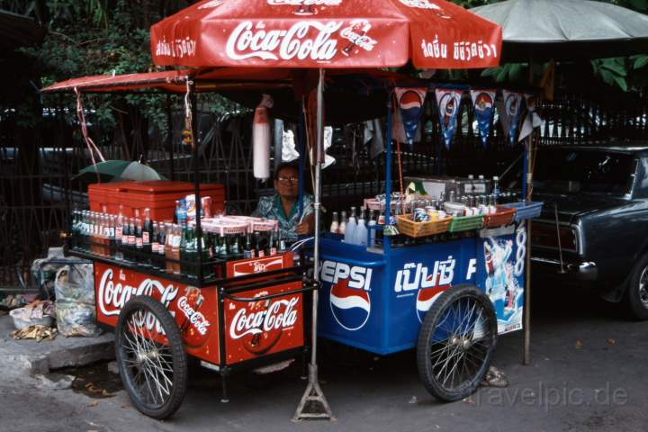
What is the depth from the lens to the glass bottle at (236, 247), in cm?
459.0
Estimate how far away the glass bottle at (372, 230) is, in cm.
490.0
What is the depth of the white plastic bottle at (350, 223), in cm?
509.4
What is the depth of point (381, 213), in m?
4.930
